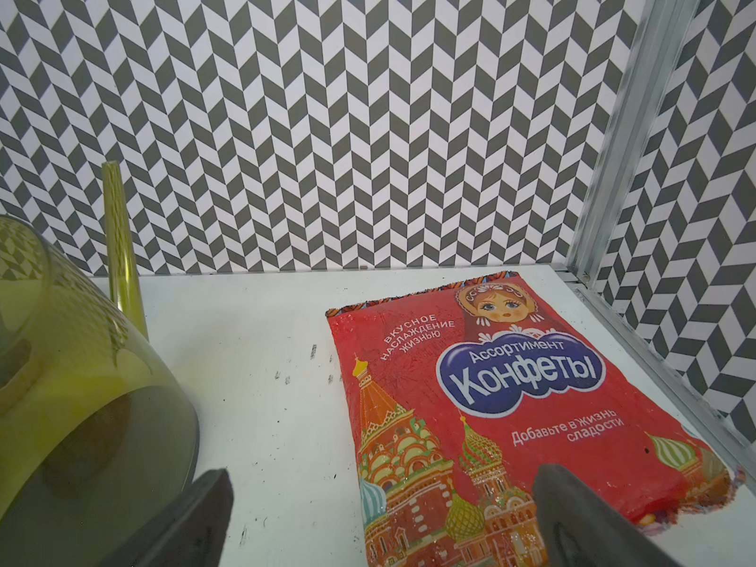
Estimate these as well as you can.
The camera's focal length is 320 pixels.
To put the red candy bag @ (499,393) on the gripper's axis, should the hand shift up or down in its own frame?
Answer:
down
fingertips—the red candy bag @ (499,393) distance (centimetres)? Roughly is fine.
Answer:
15 centimetres
